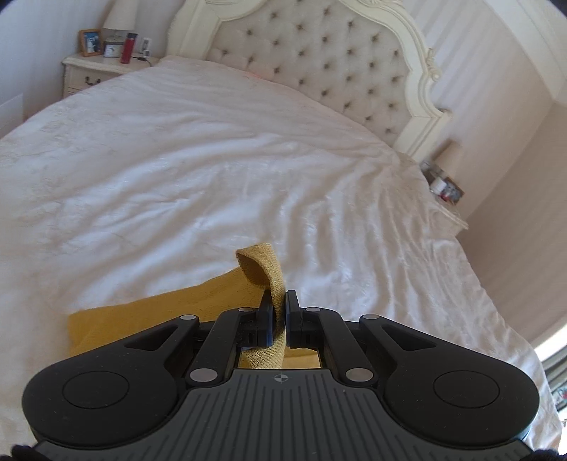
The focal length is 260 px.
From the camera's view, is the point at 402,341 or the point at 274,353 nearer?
the point at 402,341

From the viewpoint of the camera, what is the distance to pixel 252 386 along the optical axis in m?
0.057

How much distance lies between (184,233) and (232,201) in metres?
0.143

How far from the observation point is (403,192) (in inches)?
39.69

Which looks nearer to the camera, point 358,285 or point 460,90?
point 358,285

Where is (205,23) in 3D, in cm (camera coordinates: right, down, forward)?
(-38.9, -111.9, 100.5)

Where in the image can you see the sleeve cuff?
(260,264)

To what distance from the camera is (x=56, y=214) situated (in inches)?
11.97

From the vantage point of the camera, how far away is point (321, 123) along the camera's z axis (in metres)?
1.047

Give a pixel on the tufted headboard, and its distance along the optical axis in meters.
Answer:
[319, 53], 1.115 meters

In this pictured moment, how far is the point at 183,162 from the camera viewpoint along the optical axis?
1.710 feet

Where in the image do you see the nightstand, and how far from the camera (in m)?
(92, 71), 0.875 m

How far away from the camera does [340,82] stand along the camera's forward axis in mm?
1219

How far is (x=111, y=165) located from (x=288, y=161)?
0.474m

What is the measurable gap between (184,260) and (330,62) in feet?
4.210

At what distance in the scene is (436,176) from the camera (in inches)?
60.90

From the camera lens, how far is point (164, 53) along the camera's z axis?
3.748 ft

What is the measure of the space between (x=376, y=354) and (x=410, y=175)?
1.300 meters

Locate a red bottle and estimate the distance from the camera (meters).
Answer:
[128,48], 0.892 meters

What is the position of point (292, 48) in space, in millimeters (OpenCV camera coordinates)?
(66, -972, 1106)

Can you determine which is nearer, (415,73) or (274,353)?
(274,353)
